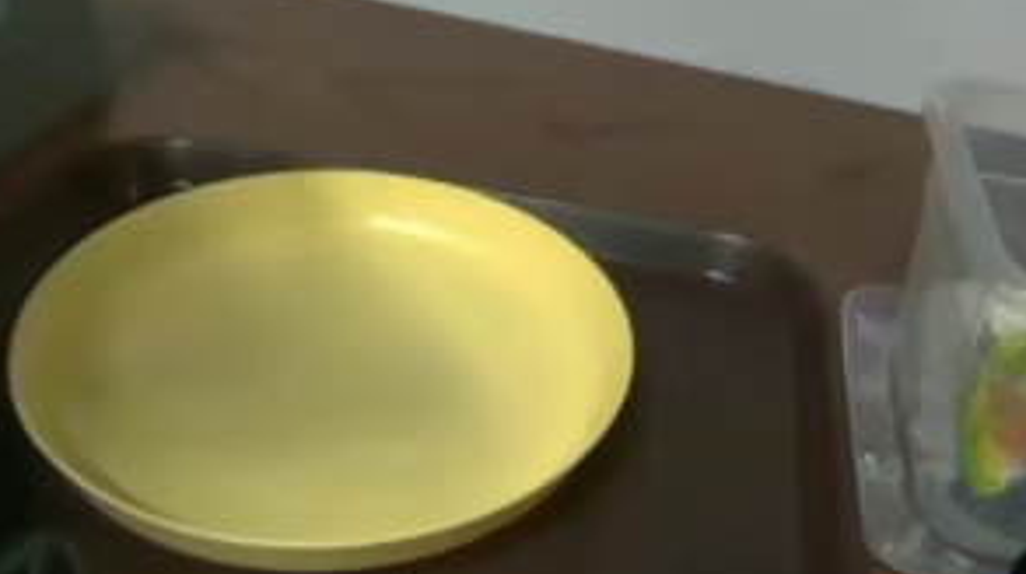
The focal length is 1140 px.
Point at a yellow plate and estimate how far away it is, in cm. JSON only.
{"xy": [327, 344], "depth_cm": 37.2}
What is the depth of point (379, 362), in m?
0.367
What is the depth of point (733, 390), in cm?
38.3
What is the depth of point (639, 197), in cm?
49.3
